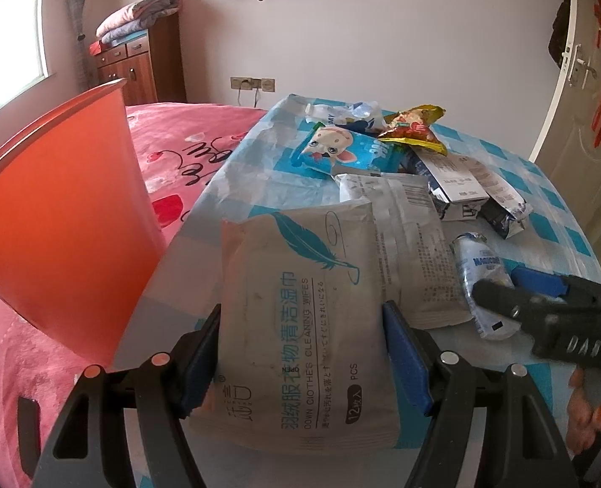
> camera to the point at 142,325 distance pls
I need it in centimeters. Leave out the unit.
14.1
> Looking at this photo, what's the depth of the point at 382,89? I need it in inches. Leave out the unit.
47.8
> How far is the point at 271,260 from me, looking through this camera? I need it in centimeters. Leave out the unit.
11.4
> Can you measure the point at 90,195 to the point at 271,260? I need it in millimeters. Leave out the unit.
124
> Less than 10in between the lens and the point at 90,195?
Yes
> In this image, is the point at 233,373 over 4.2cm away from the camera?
Yes
